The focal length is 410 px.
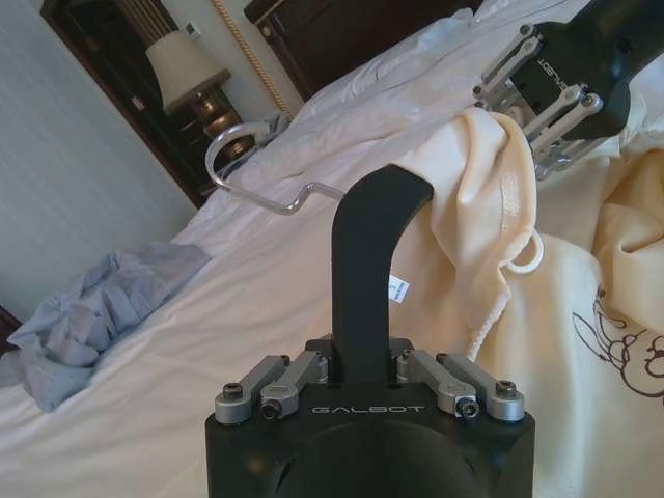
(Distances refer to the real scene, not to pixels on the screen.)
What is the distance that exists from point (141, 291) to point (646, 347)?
787 mm

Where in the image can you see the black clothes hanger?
(365, 244)

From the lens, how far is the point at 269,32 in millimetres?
2009

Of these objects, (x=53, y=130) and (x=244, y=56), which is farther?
(x=53, y=130)

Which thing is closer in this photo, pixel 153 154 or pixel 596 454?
pixel 596 454

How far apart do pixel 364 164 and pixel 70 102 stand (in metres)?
3.15

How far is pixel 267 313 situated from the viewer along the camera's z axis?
1.605 ft

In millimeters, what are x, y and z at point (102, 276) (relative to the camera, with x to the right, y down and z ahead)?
(-520, 47, 910)

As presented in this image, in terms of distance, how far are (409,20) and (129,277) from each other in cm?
153.4

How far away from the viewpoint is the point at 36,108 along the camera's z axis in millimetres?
2827

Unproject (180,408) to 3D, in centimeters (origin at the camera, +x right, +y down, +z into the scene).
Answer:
(-15.3, 15.2, 40.3)

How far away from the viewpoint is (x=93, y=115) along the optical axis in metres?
3.08

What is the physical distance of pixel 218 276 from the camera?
2.279 ft

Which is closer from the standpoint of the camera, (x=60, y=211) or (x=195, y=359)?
(x=195, y=359)

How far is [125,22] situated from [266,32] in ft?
5.71

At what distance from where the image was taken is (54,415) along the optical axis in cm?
61.0

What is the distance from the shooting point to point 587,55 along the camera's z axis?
231mm

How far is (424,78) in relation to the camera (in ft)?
2.79
